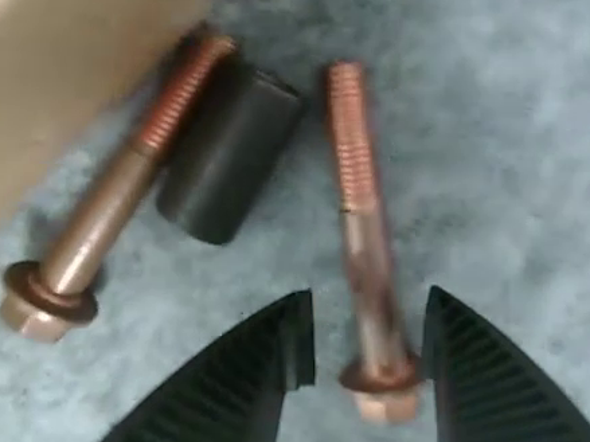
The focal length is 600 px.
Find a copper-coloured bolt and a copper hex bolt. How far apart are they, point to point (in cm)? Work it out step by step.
Copper-coloured bolt: pixel (382, 378), depth ≈ 12.9 cm
Copper hex bolt: pixel (47, 301), depth ≈ 12.5 cm
Gap across the image ≈ 7.1 cm
Depth gap = 12.9 - 12.5 = 0.4 cm
Distance = sqrt(gap across the image^2 + depth gap^2) = sqrt(7.1^2 + 0.4^2) = 7.1 cm
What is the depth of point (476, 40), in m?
0.127
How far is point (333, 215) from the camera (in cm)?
13.5
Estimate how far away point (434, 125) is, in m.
0.131
